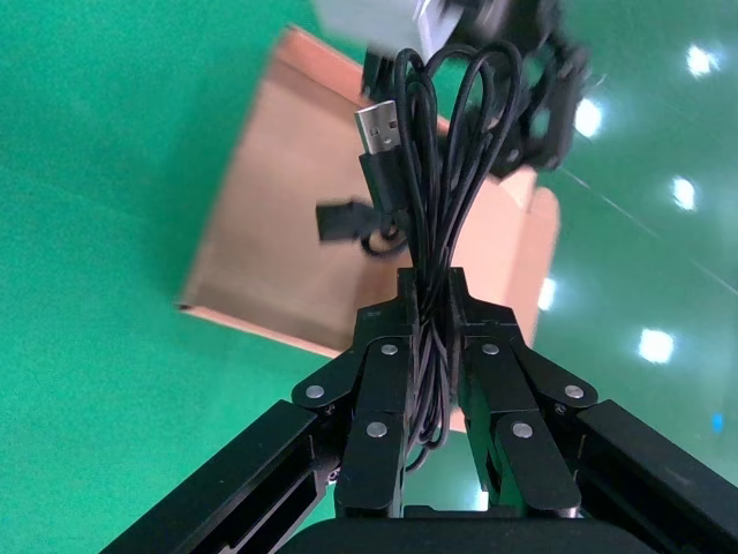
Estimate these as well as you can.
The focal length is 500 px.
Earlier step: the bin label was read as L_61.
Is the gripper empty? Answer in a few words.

No, it's holding something.

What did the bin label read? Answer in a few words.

L_61

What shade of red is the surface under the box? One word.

Green

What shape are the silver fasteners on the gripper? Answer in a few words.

Round

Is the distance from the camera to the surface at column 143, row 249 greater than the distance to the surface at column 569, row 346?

No.

